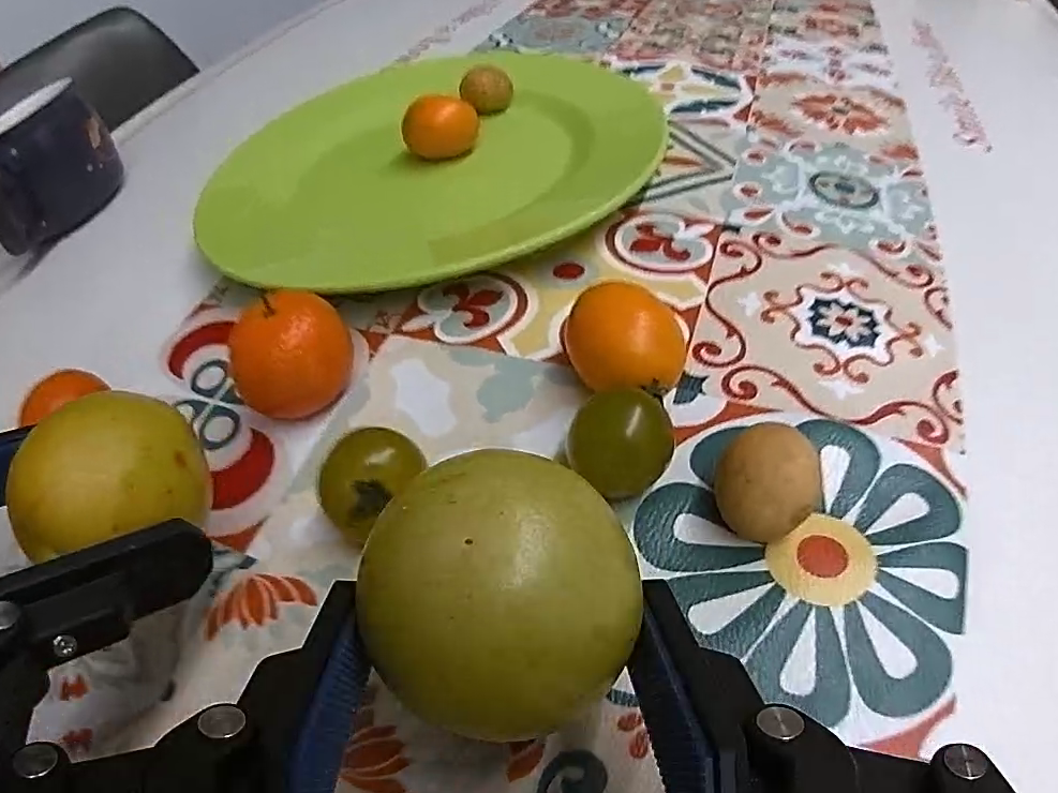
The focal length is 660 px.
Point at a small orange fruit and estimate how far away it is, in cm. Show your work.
Position in the image: (288, 345)
Edges: (290, 290), (290, 419)
Size in the image = 419 - 290 = 129 px
True size ~ 4.0 cm
Distance from the camera = focal length * true size / size in the image = 660 * 4.0 / 129 = 20.5 cm
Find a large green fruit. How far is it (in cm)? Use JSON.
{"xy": [497, 578], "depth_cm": 8.8}
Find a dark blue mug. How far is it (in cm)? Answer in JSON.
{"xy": [50, 166], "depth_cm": 31.7}
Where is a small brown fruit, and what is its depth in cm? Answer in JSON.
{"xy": [771, 472], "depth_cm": 14.6}
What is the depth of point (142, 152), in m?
0.420
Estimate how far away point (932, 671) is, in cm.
12.8
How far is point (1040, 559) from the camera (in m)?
0.137
